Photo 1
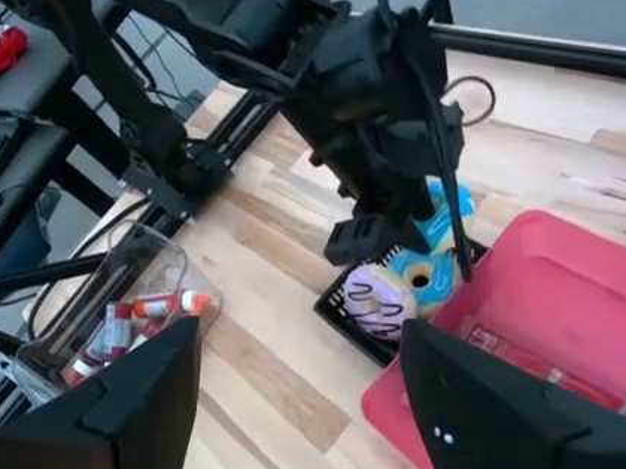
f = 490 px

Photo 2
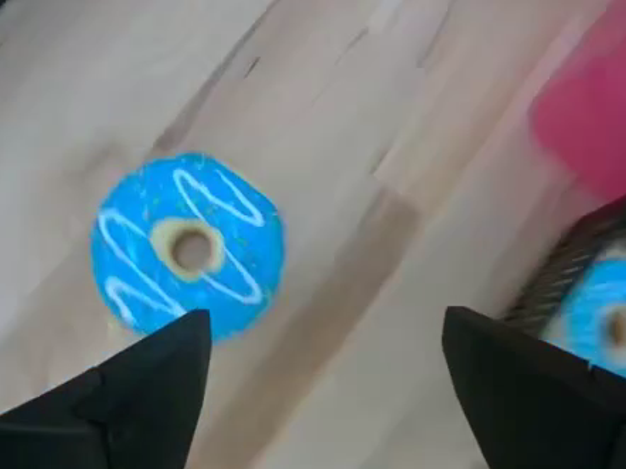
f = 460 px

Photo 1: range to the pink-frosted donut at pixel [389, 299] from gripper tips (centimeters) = 39
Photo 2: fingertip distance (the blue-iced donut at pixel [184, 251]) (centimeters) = 10
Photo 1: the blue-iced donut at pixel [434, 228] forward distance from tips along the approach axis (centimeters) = 35
